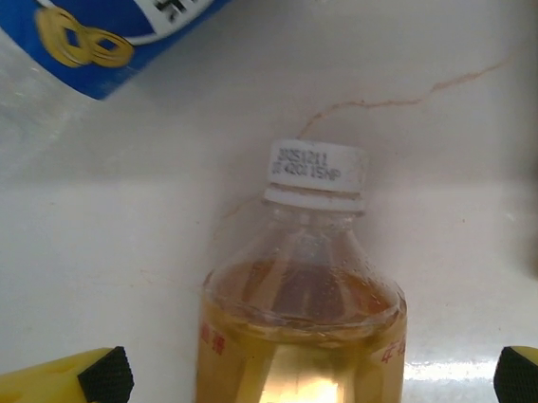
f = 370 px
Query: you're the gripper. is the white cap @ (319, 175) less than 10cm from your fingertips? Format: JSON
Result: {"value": true}
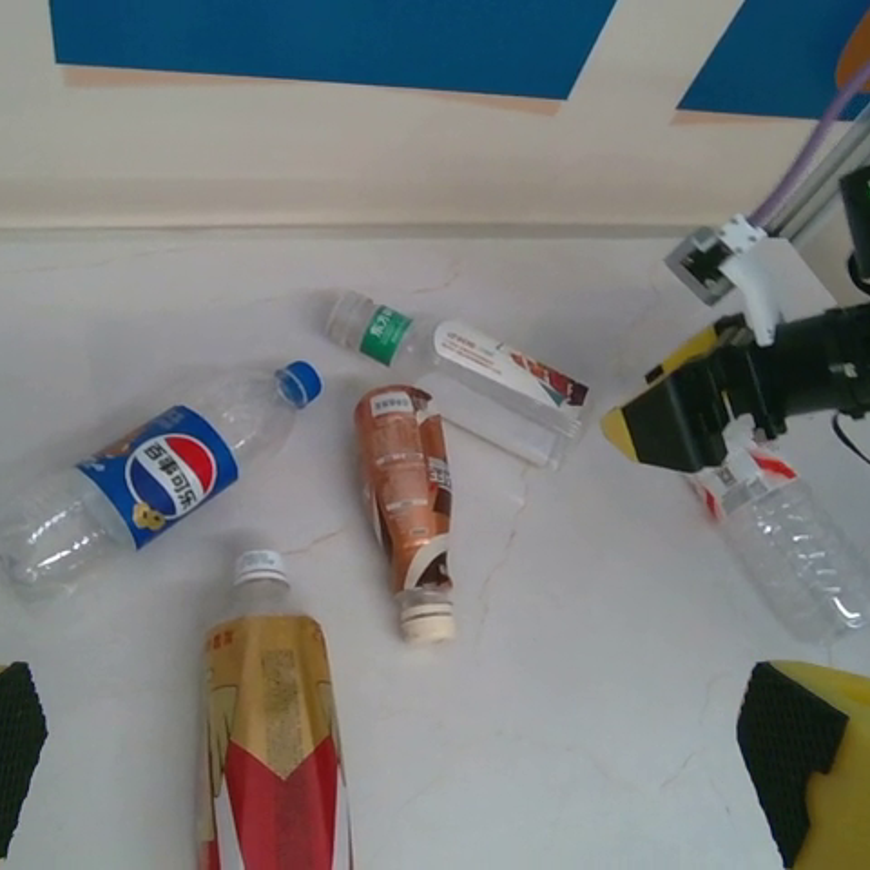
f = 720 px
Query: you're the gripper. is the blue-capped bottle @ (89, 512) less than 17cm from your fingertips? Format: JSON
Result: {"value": false}
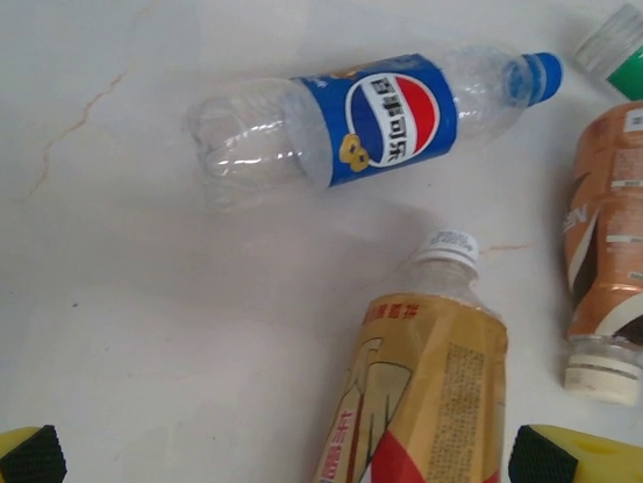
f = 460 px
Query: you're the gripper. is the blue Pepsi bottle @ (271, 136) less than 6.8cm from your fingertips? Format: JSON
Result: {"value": false}
